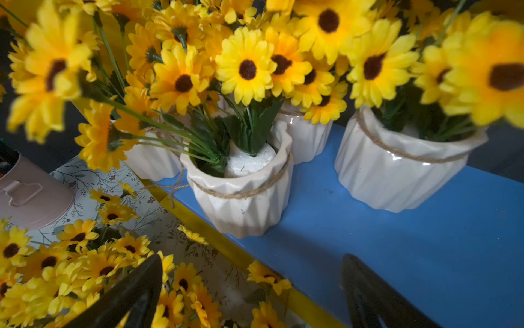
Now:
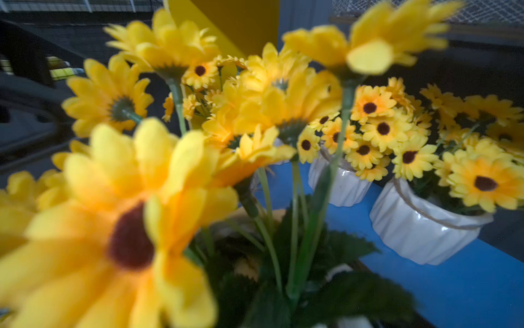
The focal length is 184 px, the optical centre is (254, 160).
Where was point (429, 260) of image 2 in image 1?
[407, 206]
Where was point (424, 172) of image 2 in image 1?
[397, 88]
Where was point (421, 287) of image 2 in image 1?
[400, 240]
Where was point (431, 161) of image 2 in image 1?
[407, 67]
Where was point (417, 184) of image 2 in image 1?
[386, 113]
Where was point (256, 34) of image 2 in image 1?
out of view
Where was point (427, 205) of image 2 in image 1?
[402, 139]
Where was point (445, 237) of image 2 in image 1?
[427, 176]
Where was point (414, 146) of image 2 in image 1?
[381, 44]
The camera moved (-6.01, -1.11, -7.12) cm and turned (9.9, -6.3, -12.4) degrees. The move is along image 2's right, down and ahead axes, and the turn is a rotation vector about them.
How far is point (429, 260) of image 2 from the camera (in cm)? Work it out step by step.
Same point in image 1: (407, 206)
Lens distortion: small, but non-square pixels can throw off triangulation
Estimated depth ≈ 21.0 cm
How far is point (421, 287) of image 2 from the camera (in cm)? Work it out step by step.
Same point in image 1: (400, 240)
Lens distortion: small, but non-square pixels can throw off triangulation
Estimated depth ≈ 20.5 cm
